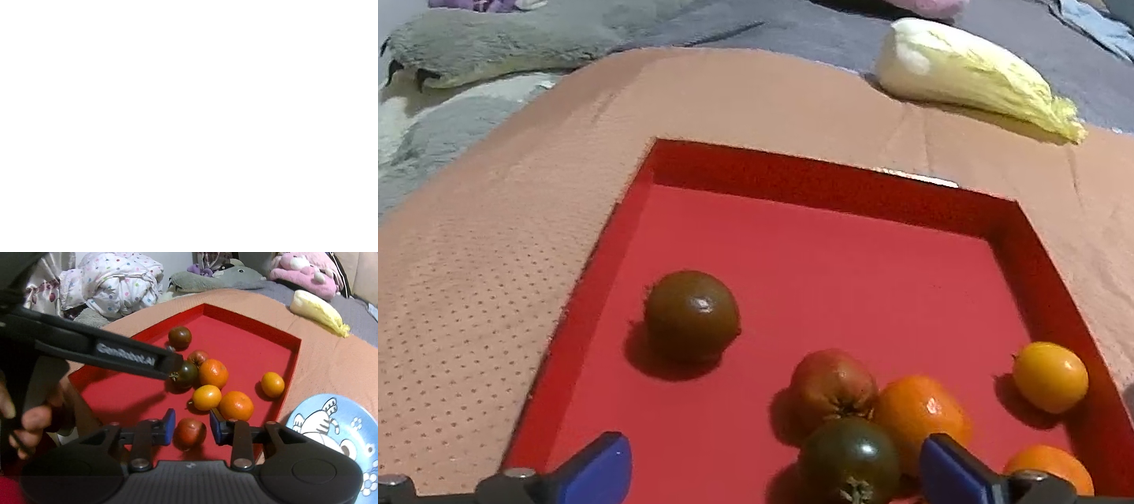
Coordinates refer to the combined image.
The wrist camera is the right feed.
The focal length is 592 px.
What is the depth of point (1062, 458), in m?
0.20
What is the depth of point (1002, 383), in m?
0.28
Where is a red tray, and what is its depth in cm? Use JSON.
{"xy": [1039, 253], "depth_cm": 32.5}
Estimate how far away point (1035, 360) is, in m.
0.26
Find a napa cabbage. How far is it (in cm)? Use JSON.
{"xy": [975, 76], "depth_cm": 51.6}
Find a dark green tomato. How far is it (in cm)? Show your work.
Pixel: (849, 462)
Edges: (815, 429), (889, 502)
Apparent size = √((889 - 815)² + (502 - 429)²) = 104 px
Physical size ≈ 3.5 cm
Distance = focal length × physical size / apparent size = 592 × 3.5 / 104 = 19.9 cm
